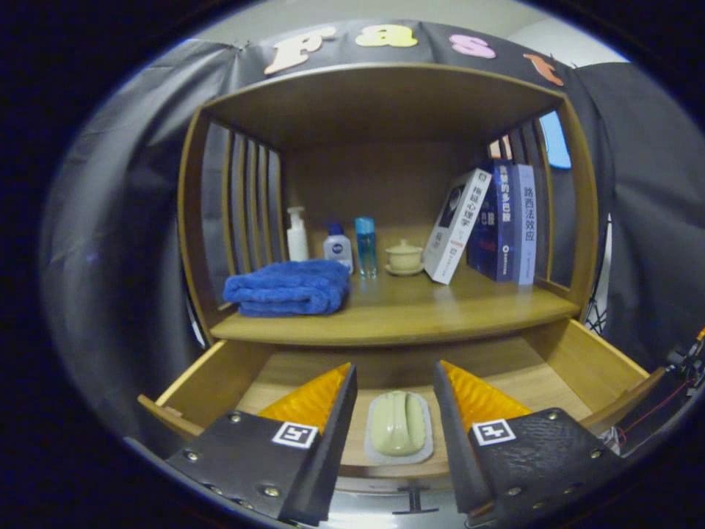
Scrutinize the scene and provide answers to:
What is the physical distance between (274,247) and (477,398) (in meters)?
0.525

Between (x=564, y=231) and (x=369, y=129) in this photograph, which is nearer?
(x=369, y=129)

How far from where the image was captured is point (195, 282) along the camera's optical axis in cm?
27.2

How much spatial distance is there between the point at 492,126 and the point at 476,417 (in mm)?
558

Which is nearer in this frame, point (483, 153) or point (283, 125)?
point (283, 125)

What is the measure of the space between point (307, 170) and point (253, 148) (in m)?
0.174

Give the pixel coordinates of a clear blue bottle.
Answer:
(366,247)

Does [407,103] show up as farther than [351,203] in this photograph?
No

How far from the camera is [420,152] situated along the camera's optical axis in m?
0.525

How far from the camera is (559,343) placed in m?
0.239

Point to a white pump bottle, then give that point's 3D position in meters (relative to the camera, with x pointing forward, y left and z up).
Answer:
(297, 235), at (0.531, 0.125, 0.075)

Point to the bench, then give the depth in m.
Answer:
(393,319), 0.292 m

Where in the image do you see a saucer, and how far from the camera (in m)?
(405, 273), 0.482 m

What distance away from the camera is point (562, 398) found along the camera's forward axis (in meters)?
0.175

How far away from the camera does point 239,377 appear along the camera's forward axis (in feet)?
0.972

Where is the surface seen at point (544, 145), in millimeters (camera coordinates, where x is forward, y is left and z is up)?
(267, -316, 249)

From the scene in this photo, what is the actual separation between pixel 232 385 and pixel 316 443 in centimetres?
29.6

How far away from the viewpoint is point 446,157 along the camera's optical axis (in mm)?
519

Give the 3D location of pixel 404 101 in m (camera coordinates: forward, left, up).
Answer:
(0.307, -0.068, 0.315)

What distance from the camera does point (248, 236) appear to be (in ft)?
1.399

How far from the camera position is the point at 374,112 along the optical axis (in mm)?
354

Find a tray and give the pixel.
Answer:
(399, 432)
